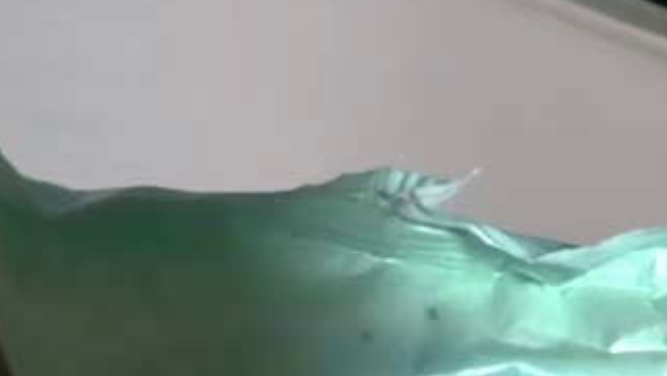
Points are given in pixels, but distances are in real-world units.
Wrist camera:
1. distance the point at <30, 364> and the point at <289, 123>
Around 50.5 cm.
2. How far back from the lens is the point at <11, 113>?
Around 53.6 cm.
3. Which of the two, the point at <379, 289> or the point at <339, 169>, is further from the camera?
The point at <339, 169>.
